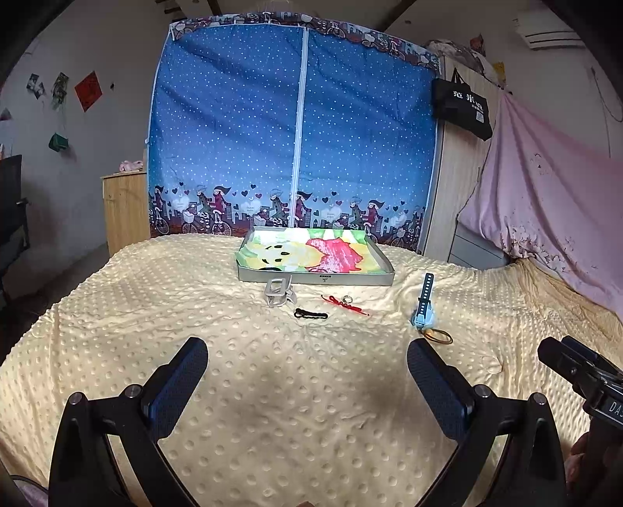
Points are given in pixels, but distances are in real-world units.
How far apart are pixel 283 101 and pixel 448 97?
0.883 m

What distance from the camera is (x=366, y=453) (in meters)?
0.190

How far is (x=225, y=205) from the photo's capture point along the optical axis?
1070mm

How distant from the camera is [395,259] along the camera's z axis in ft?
2.155

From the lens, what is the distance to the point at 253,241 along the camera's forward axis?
0.666m

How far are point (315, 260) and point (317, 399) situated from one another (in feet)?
1.304

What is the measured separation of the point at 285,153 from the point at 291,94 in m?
0.303

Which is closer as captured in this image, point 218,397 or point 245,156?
point 218,397

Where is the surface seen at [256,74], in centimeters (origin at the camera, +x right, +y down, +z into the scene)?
(-24.8, -94.3, 83.9)

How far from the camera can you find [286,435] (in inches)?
8.27

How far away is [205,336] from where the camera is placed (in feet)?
1.030

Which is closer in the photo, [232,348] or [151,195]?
[232,348]

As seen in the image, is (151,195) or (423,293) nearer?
(423,293)

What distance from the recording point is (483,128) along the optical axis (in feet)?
2.873

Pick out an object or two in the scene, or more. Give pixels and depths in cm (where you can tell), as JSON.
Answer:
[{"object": "blue zip wardrobe", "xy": [296, 136], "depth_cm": 98.9}, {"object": "wooden cabinet", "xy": [125, 210], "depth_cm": 116.5}, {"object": "small ring", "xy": [346, 298]}, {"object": "black hair clip", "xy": [311, 314], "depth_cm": 41.1}, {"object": "orange bead", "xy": [429, 333]}, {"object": "blue watch", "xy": [423, 308], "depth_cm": 40.8}]

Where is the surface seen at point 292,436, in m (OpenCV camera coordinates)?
(-0.016, 0.172, 0.209)

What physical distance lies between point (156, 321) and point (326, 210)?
37.22 inches

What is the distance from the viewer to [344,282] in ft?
1.688
